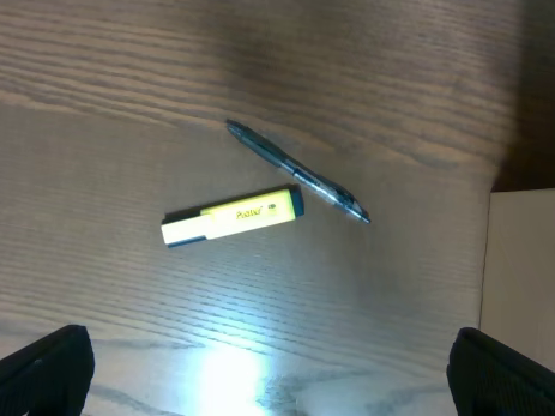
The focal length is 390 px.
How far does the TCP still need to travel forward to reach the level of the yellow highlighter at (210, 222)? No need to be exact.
roughly 8 in
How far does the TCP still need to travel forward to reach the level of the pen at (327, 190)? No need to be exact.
roughly 9 in
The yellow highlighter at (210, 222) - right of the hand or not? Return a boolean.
false
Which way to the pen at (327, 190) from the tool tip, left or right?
right
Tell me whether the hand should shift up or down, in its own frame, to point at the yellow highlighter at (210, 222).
down
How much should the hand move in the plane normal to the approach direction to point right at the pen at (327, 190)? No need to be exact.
right by 2 in; down by 2 in
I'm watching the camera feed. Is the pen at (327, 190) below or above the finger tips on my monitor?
above
